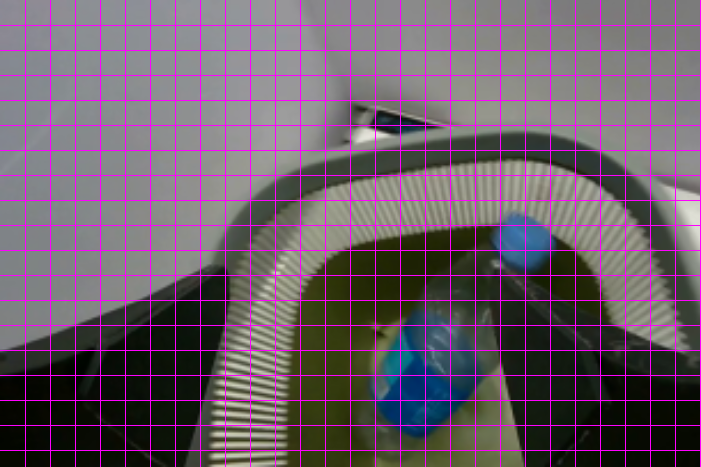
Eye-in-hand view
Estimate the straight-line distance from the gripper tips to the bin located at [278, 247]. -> approx. 17.3cm
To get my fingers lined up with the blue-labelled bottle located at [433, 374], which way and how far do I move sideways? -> right 4.6cm
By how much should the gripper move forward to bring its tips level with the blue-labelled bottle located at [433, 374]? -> approx. 4.3cm
